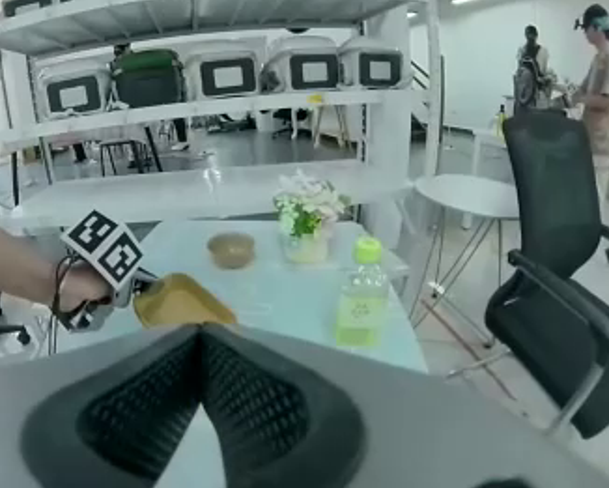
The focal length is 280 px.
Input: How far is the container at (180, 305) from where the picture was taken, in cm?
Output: ~46.0 cm.
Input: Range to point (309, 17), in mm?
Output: ~1212 mm.
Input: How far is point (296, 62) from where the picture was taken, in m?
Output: ~1.017 m.
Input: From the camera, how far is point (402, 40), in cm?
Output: ~136.2 cm.
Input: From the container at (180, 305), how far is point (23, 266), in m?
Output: ~0.270 m.
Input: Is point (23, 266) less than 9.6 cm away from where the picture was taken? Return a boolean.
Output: False
